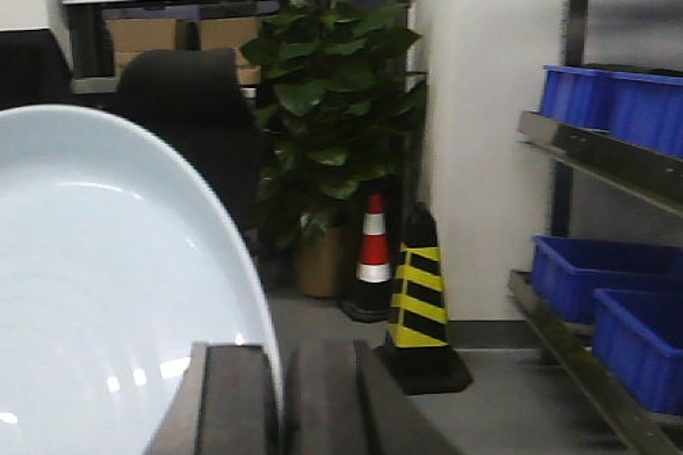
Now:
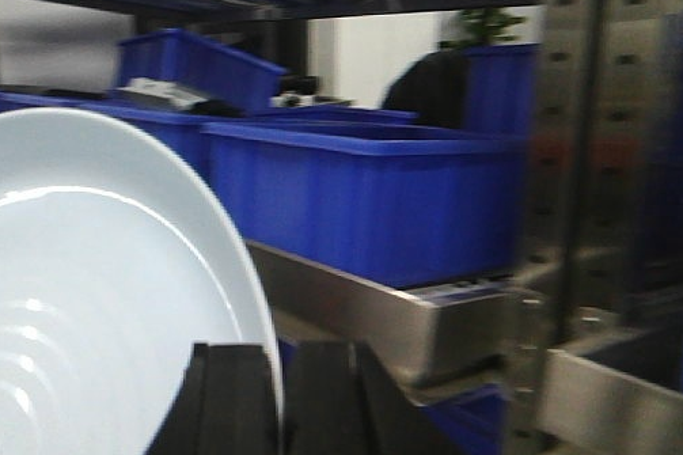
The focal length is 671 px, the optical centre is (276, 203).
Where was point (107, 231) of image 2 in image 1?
[108, 222]
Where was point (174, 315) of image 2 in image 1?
[173, 305]
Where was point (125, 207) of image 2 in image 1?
[126, 198]
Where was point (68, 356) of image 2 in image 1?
[69, 345]
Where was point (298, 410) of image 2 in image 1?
on the gripper
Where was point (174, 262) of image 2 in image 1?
[174, 253]
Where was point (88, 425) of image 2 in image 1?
[88, 413]
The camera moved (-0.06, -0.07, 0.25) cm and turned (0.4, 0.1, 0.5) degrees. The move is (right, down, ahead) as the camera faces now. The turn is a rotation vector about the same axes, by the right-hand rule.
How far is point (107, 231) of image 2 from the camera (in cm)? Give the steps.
Match in image 1: (108, 222)
Lens distortion: small
Corrected for the turn = (108, 222) rotated by (-0.4, -0.1, -0.5) degrees = (107, 228)
Parallax in y = 228 - 231 = -3 px, too small to triangulate
Depth by eye ~ 19.2 cm
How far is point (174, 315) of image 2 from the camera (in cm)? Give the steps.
Match in image 1: (173, 305)
Lens distortion: small
Corrected for the turn = (173, 305) rotated by (-0.4, -0.1, -0.5) degrees = (173, 311)
Parallax in y = 311 - 315 = -4 px, too small to triangulate
Depth by eye ~ 17.8 cm
